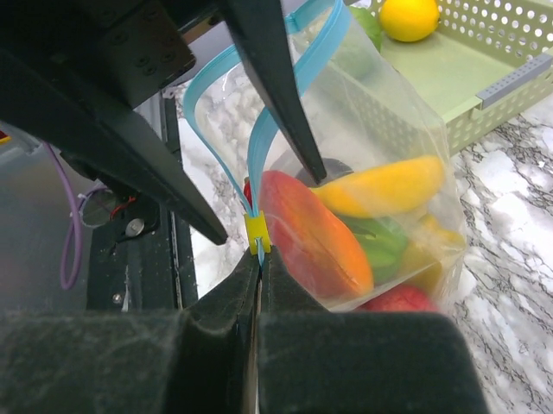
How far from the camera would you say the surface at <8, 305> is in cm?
47.7 centimeters
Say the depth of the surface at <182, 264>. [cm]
42.7 centimeters
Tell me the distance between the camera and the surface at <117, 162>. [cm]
11.3 centimeters
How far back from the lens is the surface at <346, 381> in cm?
3.0 centimeters
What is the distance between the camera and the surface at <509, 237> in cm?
32.0 centimeters
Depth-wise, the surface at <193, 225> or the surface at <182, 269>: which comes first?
the surface at <193, 225>
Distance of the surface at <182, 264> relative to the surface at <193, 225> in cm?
30.9 centimeters
